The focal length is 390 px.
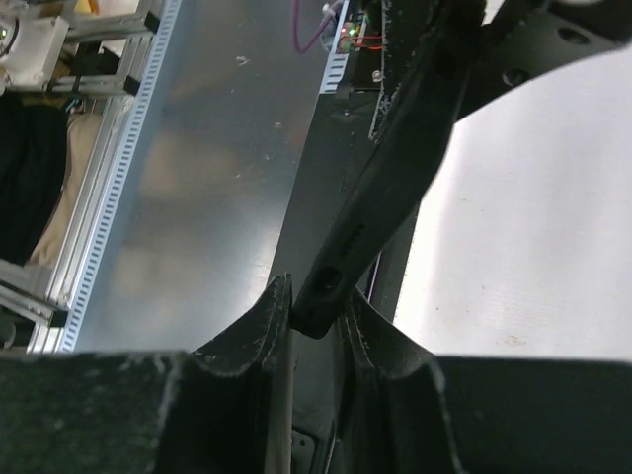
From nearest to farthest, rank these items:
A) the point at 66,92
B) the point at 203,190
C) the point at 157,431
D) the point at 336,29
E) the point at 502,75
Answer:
1. the point at 157,431
2. the point at 502,75
3. the point at 336,29
4. the point at 203,190
5. the point at 66,92

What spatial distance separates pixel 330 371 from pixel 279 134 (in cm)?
30.6

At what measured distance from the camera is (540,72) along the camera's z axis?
110 mm

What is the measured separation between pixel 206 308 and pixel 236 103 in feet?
0.97

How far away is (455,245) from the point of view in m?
0.39

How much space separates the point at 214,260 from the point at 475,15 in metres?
0.46

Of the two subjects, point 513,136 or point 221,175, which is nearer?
point 513,136

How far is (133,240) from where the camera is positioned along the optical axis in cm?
59.6

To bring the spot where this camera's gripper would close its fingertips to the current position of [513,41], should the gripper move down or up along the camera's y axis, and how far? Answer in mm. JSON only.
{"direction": "up", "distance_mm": 72}

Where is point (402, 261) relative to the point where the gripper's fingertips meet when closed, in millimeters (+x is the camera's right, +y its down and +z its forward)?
(92, 5, 262)

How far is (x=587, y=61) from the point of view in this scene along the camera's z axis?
37.1 centimetres

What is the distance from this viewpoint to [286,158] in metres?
0.50

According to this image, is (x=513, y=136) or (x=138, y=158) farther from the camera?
(x=138, y=158)

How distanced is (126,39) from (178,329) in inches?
21.66

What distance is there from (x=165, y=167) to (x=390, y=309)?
0.41 metres

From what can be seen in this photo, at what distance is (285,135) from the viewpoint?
0.51 meters

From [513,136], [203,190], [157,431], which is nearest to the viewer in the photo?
[157,431]

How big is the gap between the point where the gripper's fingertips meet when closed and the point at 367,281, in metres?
0.28

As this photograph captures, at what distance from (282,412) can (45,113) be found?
3.157ft

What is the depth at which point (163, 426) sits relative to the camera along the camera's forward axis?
0.03 meters

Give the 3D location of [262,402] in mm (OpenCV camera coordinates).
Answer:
(-7, 21, 50)

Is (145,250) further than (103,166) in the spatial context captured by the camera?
No

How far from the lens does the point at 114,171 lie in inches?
25.50

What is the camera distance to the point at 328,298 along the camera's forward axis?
0.11m

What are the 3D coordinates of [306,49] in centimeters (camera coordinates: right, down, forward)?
(-1.5, -25.8, 51.9)

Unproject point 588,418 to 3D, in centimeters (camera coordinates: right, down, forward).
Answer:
(2.2, 1.4, 3.1)

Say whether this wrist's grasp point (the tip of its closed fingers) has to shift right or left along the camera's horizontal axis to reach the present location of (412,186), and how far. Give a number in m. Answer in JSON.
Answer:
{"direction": "right", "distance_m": 0.023}
